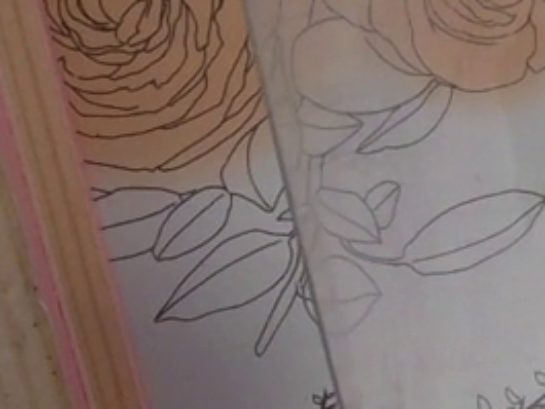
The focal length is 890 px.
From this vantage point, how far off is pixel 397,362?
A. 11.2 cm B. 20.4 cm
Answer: A. 11.2 cm
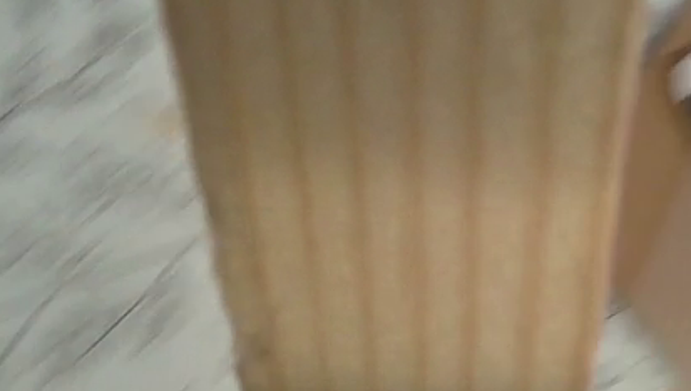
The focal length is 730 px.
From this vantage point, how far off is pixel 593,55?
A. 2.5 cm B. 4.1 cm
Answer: B. 4.1 cm
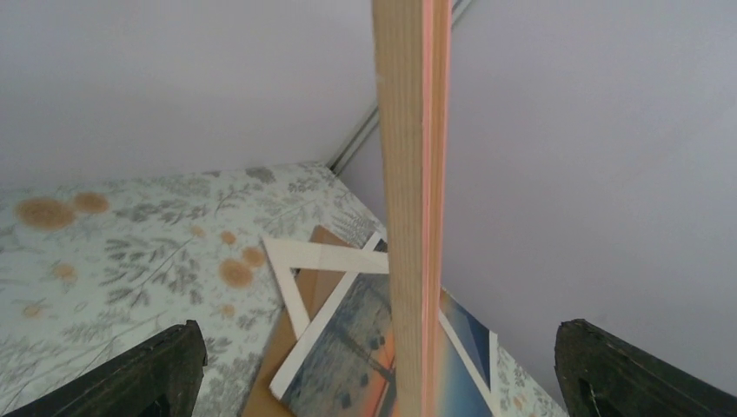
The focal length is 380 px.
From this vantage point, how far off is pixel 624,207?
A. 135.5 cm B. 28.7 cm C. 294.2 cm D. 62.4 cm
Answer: D. 62.4 cm
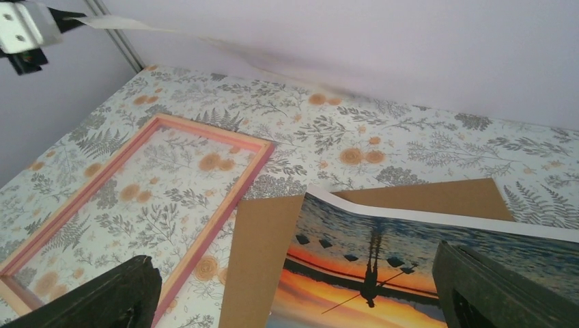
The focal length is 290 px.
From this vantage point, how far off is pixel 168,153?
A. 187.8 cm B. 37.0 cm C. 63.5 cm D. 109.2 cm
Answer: C. 63.5 cm
